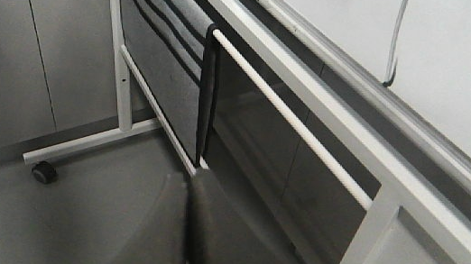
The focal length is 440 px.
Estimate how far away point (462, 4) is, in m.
0.259
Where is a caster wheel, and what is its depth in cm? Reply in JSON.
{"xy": [45, 173], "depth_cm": 125.7}
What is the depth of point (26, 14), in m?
0.985
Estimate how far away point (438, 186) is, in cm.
30.9
